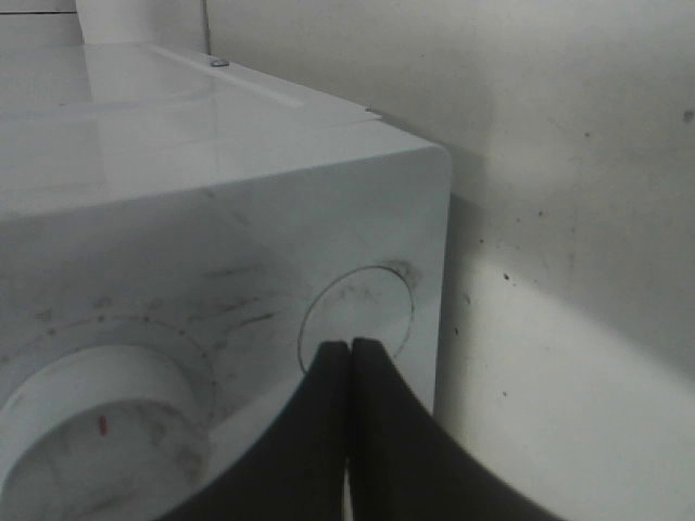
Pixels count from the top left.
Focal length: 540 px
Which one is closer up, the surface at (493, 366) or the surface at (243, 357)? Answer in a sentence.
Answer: Of the surface at (493, 366) and the surface at (243, 357), nearest the camera position is the surface at (243, 357).
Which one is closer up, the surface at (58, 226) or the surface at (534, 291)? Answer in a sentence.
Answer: Of the surface at (58, 226) and the surface at (534, 291), nearest the camera position is the surface at (58, 226).
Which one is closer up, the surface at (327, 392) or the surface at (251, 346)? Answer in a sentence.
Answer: Of the surface at (327, 392) and the surface at (251, 346), nearest the camera position is the surface at (327, 392).
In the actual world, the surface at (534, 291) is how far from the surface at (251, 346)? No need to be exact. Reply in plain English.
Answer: Straight-line distance, the surface at (534, 291) to the surface at (251, 346): 8 centimetres.
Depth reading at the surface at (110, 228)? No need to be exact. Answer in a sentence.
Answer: The camera is separated from the surface at (110, 228) by 10 centimetres.
